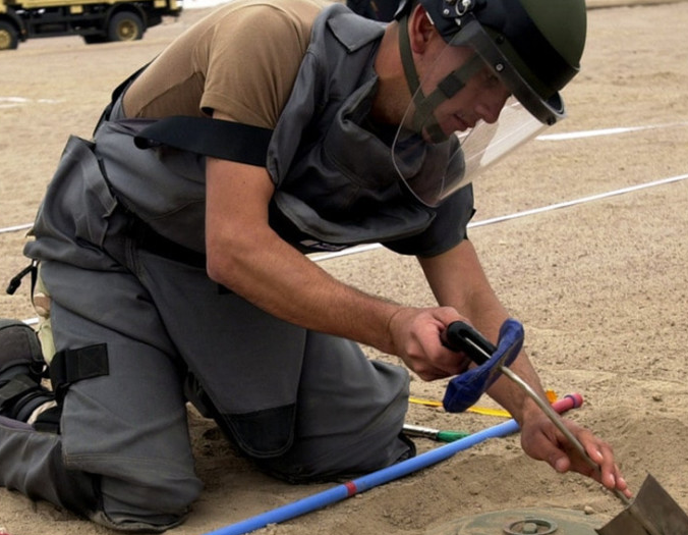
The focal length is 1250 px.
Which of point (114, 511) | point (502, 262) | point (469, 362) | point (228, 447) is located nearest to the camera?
point (469, 362)

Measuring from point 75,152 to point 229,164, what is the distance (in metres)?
0.78

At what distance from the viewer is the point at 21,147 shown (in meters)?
9.95

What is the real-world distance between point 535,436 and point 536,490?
0.51 metres

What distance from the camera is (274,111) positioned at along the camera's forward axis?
8.94 feet

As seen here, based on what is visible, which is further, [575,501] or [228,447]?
[228,447]

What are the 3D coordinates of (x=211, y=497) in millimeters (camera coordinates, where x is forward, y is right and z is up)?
(3253, -349, -604)

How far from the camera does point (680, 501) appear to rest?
294 cm

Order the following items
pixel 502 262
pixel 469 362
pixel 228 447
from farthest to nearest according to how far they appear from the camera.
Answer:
pixel 502 262 → pixel 228 447 → pixel 469 362

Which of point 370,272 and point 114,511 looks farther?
point 370,272

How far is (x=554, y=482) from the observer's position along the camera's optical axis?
322cm

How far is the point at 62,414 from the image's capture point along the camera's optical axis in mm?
3101

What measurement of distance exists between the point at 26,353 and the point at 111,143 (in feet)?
2.52

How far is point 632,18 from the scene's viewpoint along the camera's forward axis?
21458 mm

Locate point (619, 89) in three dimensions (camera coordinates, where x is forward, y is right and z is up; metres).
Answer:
(11.36, 2.50, 1.62)

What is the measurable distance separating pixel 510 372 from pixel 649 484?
1.25 feet

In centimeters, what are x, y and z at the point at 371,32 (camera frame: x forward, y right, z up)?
(283, 6, 53)

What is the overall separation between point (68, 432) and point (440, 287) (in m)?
1.00

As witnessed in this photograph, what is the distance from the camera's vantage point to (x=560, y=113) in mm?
2767

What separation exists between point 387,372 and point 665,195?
3282 millimetres

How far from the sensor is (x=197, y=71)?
2.86 m

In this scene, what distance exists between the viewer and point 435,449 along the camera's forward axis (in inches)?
133

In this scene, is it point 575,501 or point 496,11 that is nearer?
point 496,11
